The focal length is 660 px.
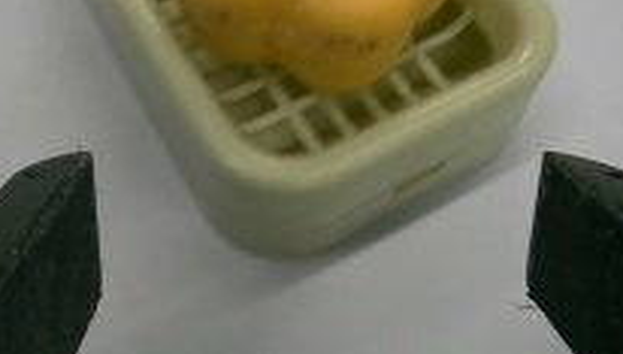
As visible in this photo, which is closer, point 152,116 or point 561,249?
point 561,249

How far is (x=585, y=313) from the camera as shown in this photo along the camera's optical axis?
8.7 cm

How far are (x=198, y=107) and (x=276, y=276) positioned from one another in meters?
0.043

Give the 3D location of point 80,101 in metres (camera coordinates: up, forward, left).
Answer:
(0.019, 0.162, 0.060)

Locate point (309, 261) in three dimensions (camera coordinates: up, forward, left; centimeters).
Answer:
(-1.9, 14.9, 0.1)

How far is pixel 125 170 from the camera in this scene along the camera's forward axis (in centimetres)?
15.5

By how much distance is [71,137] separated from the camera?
15.7 cm

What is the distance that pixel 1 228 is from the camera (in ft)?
0.233

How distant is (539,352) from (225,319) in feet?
0.220

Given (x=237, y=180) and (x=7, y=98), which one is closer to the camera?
(x=237, y=180)

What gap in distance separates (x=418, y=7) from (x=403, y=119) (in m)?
0.028

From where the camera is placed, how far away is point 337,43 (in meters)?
0.130

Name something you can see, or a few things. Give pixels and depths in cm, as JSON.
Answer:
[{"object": "pale green soap dish", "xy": [285, 183], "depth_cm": 12.5}]

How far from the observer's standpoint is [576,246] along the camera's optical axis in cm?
8.8

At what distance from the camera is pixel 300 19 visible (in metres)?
0.129

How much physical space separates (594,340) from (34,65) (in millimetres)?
144

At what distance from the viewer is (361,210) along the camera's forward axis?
144mm

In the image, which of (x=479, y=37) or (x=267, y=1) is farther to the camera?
(x=479, y=37)
